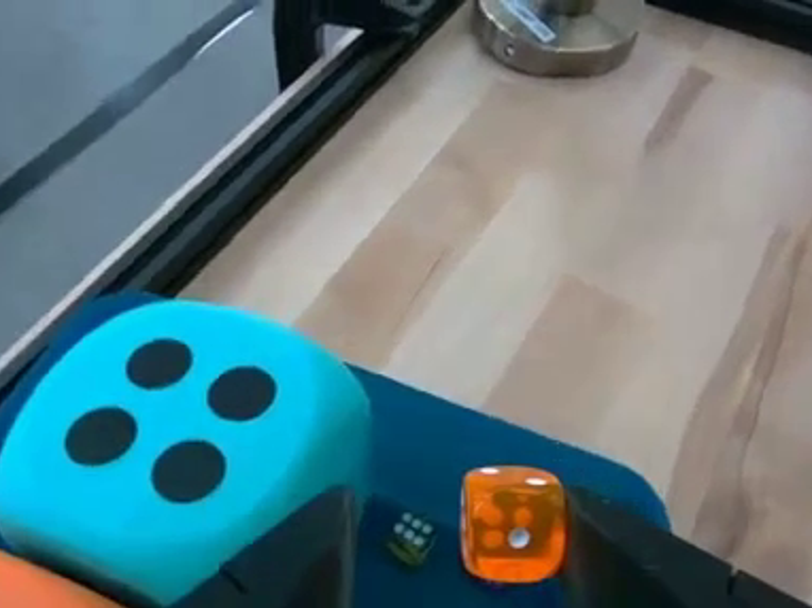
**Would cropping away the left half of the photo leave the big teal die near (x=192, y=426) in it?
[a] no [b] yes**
a

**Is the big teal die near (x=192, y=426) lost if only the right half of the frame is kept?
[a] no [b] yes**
b

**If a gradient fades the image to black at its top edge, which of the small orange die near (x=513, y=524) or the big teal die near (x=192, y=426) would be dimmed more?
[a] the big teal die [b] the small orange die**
a

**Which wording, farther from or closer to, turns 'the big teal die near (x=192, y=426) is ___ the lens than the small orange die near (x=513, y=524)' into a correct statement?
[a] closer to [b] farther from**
b

